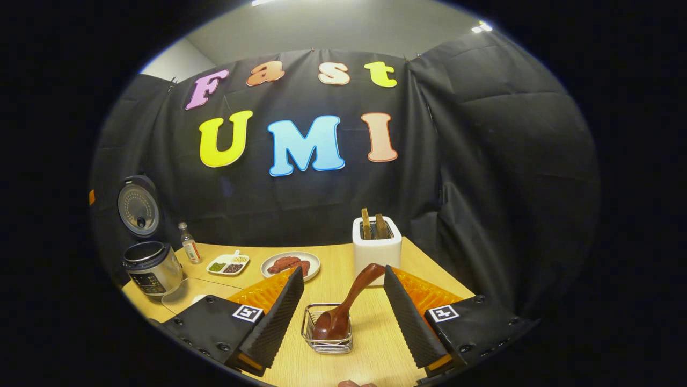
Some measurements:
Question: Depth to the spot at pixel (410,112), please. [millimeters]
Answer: approximately 805 millimeters

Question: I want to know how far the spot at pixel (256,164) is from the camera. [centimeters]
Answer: approximately 71.2 centimeters

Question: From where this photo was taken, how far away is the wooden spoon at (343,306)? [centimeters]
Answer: approximately 21.6 centimeters

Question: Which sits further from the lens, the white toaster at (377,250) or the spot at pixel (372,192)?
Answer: the spot at pixel (372,192)

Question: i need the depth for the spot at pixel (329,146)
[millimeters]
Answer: approximately 773 millimeters

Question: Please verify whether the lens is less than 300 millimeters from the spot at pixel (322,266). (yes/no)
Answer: no

